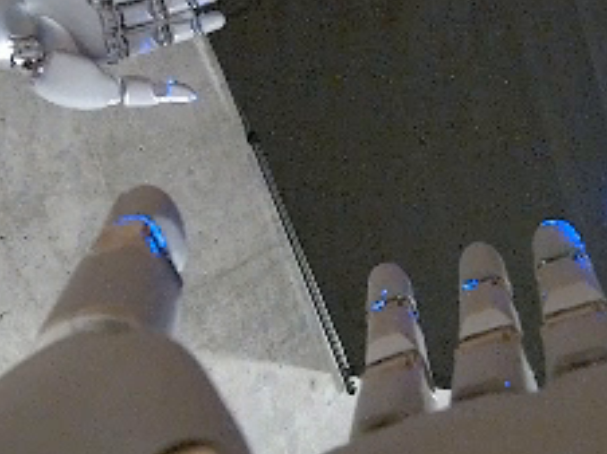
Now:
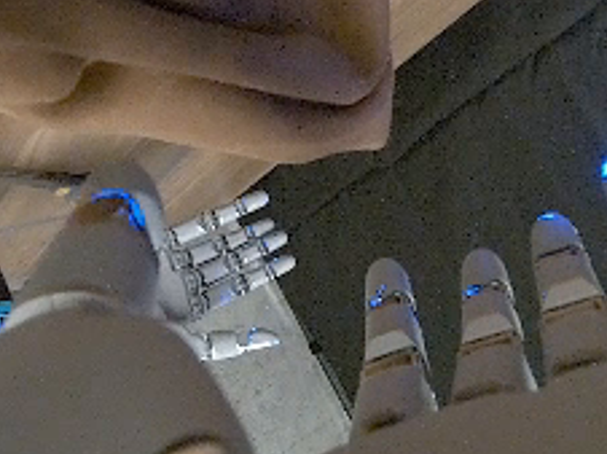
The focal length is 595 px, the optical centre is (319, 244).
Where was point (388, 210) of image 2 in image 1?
[343, 3]
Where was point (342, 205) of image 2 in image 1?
out of view
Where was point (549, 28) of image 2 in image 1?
out of view
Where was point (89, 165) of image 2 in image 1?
out of view
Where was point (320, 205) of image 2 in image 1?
out of view
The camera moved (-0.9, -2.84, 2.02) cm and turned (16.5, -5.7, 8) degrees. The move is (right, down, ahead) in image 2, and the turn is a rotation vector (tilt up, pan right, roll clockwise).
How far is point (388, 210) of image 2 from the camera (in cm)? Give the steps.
Same point in image 1: (343, 3)
Lens distortion: small, but non-square pixels can throw off triangulation
Depth by eye ≈ 99.0 cm
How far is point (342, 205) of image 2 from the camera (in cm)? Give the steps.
Same point in image 1: out of view, so can't triangulate
Depth by eye ≈ 104.7 cm
